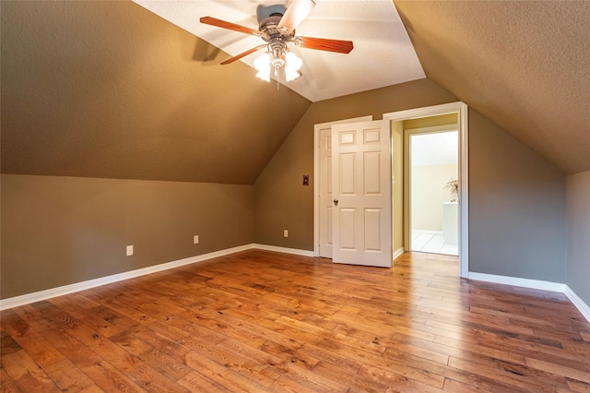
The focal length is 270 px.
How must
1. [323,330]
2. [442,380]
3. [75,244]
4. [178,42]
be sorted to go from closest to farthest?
[442,380] < [323,330] < [178,42] < [75,244]

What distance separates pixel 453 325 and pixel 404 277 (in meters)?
1.26

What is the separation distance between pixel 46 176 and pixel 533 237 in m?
5.28

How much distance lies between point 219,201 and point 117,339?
287cm

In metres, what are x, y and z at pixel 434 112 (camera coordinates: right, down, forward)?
(1.84, -1.11, 3.56)

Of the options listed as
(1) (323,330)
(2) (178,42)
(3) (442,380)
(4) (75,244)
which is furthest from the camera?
(4) (75,244)

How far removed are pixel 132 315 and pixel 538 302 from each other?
3.80m

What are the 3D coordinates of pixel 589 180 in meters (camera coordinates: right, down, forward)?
(2.45, -0.13, 2.24)

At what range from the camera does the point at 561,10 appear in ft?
3.49

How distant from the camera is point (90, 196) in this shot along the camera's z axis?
10.2ft

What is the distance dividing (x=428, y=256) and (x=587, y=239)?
90.7 inches

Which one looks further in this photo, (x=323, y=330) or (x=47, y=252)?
(x=47, y=252)

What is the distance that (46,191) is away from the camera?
2.79 meters

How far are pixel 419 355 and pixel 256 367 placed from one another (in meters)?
1.06

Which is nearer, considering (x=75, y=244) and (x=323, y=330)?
(x=323, y=330)

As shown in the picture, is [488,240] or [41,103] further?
[488,240]

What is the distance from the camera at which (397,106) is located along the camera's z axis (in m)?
3.83

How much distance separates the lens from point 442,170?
24.5ft

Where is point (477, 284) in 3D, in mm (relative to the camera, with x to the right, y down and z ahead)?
(2121, 1026, 3143)

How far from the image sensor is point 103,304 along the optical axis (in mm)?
2584

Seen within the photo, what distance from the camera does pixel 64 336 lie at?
2.02 metres

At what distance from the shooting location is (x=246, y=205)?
517 centimetres

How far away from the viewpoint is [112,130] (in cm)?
281
